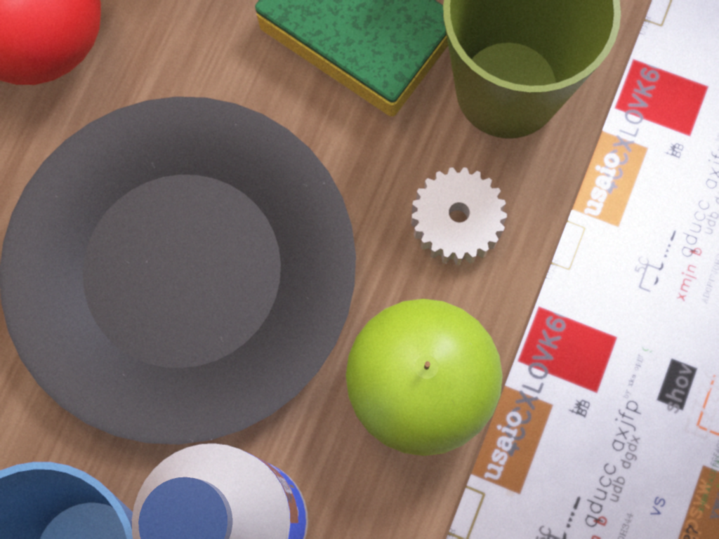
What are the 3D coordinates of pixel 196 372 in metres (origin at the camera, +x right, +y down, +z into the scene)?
(-0.083, 0.053, 0.556)

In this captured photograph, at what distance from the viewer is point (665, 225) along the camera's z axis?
1351mm

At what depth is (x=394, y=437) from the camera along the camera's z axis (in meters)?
0.502

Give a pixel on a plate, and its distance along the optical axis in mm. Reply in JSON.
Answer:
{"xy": [177, 270], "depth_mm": 570}

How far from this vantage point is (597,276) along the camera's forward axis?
1338 mm

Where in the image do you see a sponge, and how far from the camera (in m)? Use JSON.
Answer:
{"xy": [362, 42], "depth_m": 0.572}

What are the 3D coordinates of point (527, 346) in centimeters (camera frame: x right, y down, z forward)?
(20.4, 9.3, 132.0)

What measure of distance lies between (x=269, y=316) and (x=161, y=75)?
0.493 ft

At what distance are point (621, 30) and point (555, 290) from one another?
0.758 metres

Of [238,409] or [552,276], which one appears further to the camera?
[552,276]

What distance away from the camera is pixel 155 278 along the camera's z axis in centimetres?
56.9

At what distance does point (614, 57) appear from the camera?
596 millimetres

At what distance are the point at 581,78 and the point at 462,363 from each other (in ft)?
0.458

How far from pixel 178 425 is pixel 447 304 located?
0.484 feet

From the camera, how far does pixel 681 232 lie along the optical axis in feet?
4.423

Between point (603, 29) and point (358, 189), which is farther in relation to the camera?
point (358, 189)

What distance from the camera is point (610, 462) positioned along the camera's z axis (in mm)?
1287

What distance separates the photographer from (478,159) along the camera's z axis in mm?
585

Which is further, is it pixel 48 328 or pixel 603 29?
pixel 48 328
